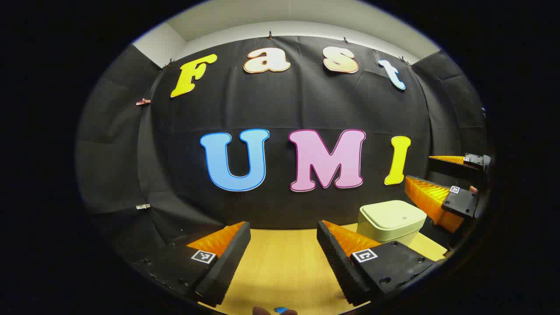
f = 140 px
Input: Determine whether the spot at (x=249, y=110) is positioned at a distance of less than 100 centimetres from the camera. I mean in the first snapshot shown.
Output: Yes
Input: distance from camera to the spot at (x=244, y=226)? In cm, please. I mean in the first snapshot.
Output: 12.7
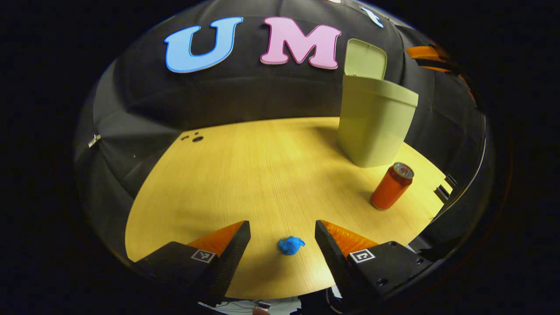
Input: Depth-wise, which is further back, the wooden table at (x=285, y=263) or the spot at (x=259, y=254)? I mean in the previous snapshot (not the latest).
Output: spot at (x=259, y=254)
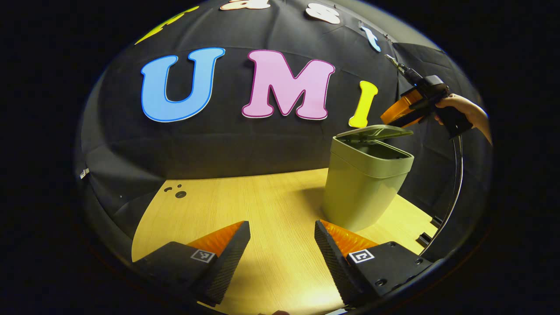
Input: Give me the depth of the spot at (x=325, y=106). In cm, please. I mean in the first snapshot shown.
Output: 57.4
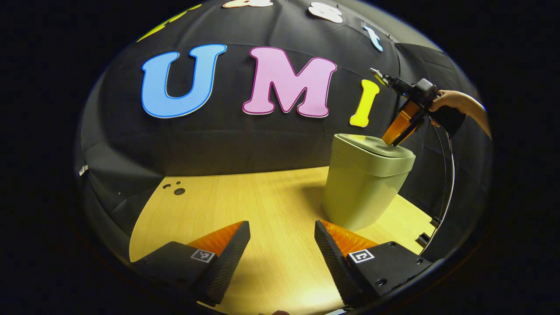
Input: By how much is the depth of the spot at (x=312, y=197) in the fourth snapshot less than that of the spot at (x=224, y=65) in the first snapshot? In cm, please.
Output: 8.0
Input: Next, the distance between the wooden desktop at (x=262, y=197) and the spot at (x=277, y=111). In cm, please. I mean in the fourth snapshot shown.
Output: 35.4
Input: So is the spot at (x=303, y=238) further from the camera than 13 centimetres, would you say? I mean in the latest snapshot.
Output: Yes
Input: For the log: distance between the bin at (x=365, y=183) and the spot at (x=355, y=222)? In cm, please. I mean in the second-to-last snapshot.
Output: 14.0
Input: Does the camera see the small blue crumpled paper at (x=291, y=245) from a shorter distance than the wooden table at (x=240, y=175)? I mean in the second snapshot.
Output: Yes
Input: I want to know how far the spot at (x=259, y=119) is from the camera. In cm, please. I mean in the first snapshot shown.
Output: 58.4
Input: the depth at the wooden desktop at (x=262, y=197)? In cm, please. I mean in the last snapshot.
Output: 47.4
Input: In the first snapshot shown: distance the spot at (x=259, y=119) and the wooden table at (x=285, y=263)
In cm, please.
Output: 70.1
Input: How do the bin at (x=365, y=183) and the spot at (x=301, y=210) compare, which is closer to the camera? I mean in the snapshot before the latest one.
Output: bin at (x=365, y=183)
